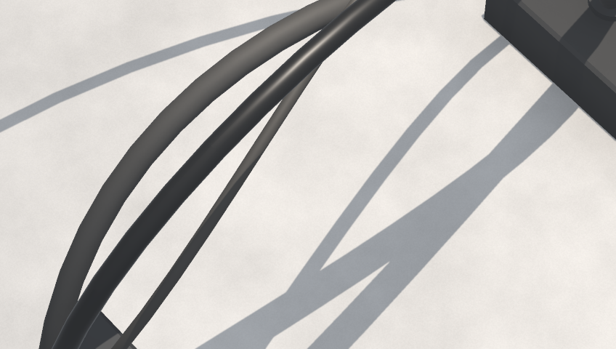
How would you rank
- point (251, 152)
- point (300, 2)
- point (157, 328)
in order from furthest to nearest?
1. point (300, 2)
2. point (157, 328)
3. point (251, 152)

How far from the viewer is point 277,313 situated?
4.335ft

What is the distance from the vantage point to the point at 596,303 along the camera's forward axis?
52.05 inches

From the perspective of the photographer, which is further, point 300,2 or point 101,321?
point 300,2

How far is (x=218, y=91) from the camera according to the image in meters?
1.08

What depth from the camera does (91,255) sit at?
1110 mm

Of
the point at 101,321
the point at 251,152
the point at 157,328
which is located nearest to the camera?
the point at 251,152

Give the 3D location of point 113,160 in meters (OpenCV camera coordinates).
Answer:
(-0.104, -0.008, 1.362)

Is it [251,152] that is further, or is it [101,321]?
[101,321]

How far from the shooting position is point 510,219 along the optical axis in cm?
134.4

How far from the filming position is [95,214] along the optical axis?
1098 millimetres

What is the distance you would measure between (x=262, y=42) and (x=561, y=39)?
0.30 metres

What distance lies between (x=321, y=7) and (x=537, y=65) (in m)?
0.32

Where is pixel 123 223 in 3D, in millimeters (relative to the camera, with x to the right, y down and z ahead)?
(-97, 26, 1345)

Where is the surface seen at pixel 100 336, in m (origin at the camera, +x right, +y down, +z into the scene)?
(-0.097, 0.076, 1.198)

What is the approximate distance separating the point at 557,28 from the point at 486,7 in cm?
5.7

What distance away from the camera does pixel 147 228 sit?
103.3 cm

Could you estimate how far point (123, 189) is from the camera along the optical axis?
3.579ft

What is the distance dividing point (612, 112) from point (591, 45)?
1.48 inches

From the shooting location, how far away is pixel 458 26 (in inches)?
54.98

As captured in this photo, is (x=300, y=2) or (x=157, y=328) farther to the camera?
(x=300, y=2)

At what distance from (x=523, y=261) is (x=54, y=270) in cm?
24.5

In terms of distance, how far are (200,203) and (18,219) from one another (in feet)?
0.32
